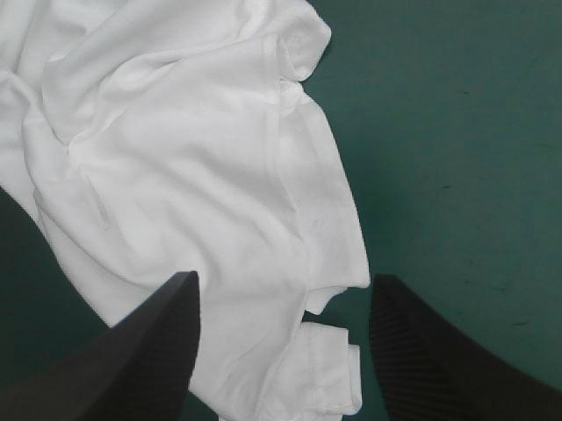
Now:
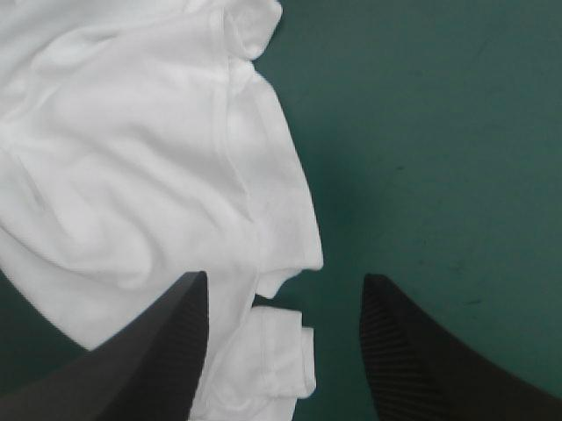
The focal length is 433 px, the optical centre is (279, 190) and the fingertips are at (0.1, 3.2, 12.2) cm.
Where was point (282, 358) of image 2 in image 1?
[330, 374]
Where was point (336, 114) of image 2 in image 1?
[383, 134]
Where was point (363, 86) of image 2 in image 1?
[410, 105]
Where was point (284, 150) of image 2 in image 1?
[332, 170]
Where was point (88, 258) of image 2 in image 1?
[150, 272]
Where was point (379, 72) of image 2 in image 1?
[426, 91]
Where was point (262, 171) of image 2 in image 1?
[311, 190]
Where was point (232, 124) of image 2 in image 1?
[283, 145]
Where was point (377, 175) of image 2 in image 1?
[422, 193]
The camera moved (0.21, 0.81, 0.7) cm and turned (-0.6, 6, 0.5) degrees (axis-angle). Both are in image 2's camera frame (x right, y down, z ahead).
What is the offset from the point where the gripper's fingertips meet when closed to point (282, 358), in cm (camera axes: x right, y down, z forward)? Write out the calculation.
Match in image 1: (330, 374)
Lens distortion: small
Without the rotation = (330, 374) rotated by (0.6, -6, -0.5) degrees = (286, 367)
Parallax in y = 367 - 358 = 9 px, too small to triangulate
Depth ≈ 26.3 cm
Right of the camera = (x - centre x) * depth / focal length = (282 - 279) * 26.3 / 433 = 0.2 cm
Down from the camera = (y - centre y) * depth / focal length = (358 - 190) * 26.3 / 433 = 10.2 cm
Offset = (right, down, depth) - fingertips = (0.2, 10.2, 26.3) - (0.1, 3.2, 12.2) = (0.1, 7.0, 14.1) cm
Between the fingers? no
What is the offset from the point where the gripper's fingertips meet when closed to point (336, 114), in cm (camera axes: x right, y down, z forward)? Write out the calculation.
Match in image 1: (383, 134)
Lens distortion: small
Without the rotation = (383, 134) rotated by (0.6, -6, -0.5) degrees = (336, 130)
Parallax in y = 130 - 114 = 16 px
Pixels from centre = 130 - 190 = -60 px
Depth = (focal length * move down - pixels from centre * move ahead) / parallax = (433 * 0.81 - (-60) * 0.7) / 16 = (350.73 - (-42)) / 16 = 392.73 / 16 = 24.5 cm
Right of the camera = (x - centre x) * depth / focal length = (336 - 279) * 24.5 / 433 = 3.2 cm
Down from the camera = (y - centre y) * depth / focal length = (114 - 190) * 24.5 / 433 = -4.3 cm
Offset = (right, down, depth) - fingertips = (3.2, -4.3, 24.5) - (0.1, 3.2, 12.2) = (3.1, -7.5, 12.3) cm
Between the fingers? no
